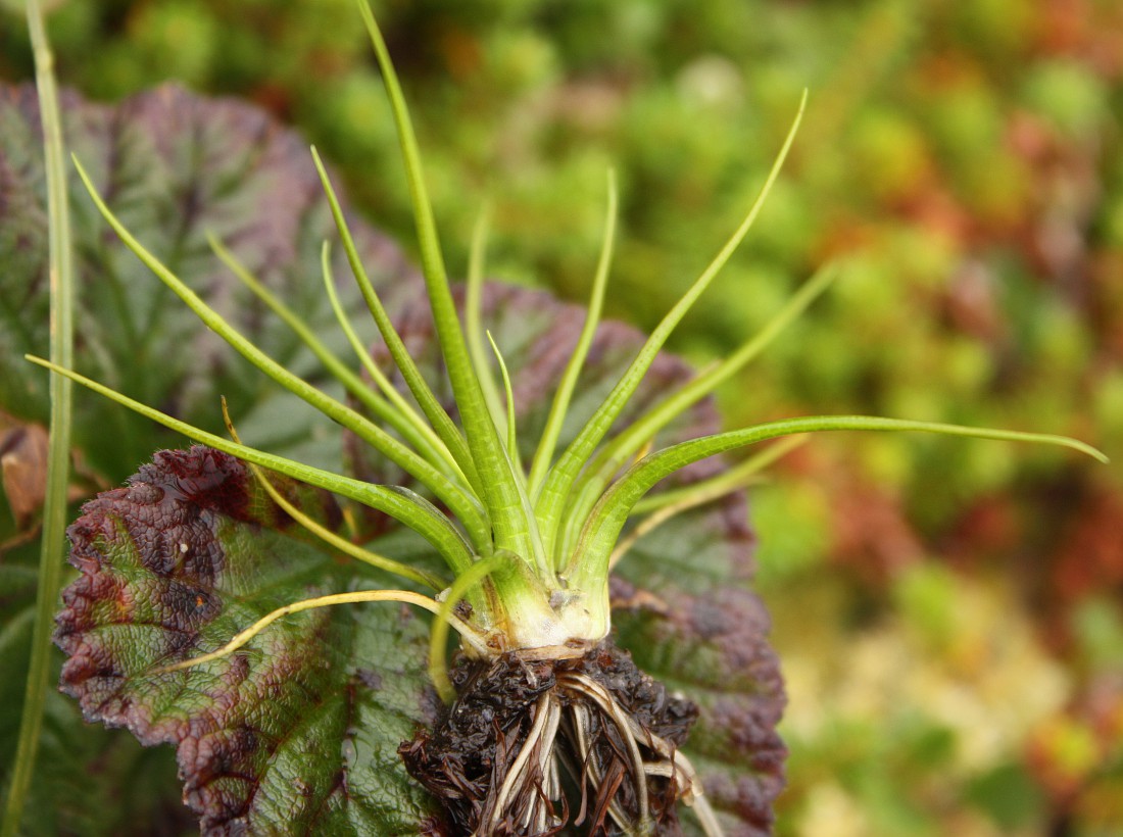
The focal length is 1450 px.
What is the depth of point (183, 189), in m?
0.15
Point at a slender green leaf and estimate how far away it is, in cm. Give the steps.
Location: (719, 443)
Edges: (593, 510), (1091, 447)
Apparent span = sqrt((1091 - 593)^2 + (510 - 447)^2) = 502 px
Physical span: about 4.2 cm
Depth = focal length * physical span / apparent span = 1450 * 4.2 / 502 = 12.1 cm
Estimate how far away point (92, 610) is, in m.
0.11
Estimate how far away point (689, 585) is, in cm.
14.3
